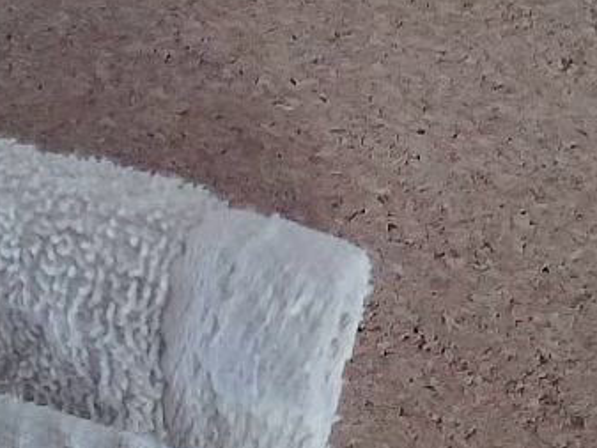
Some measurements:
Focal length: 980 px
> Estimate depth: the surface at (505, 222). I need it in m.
Roughly 0.14 m
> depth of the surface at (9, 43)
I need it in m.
Roughly 0.15 m
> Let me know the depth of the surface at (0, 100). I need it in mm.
Roughly 147 mm
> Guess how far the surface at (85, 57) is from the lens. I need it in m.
Roughly 0.15 m
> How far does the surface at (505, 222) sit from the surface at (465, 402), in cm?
Roughly 3 cm
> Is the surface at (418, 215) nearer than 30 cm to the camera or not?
Yes
